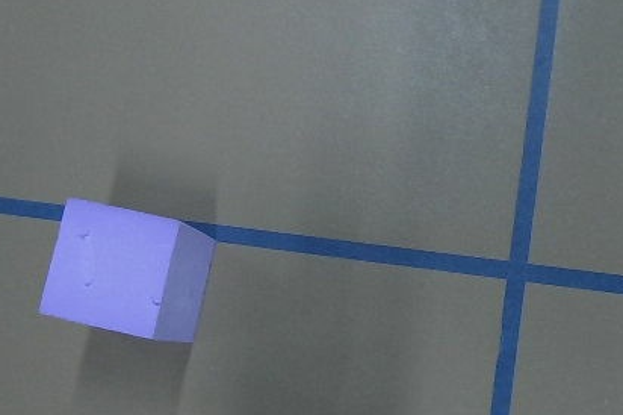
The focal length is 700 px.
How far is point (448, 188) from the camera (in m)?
0.391
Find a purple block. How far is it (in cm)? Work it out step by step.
Pixel: (129, 270)
Opposite edges: (53, 255), (205, 288)
Span in pixels = √((205 − 53)² + (288 − 255)²) = 156 px
True span ≈ 8.2 cm
Depth = focal length × true span / span in pixels = 700 × 8.2 / 156 = 36.8 cm
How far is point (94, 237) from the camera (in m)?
0.348
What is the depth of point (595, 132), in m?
0.386
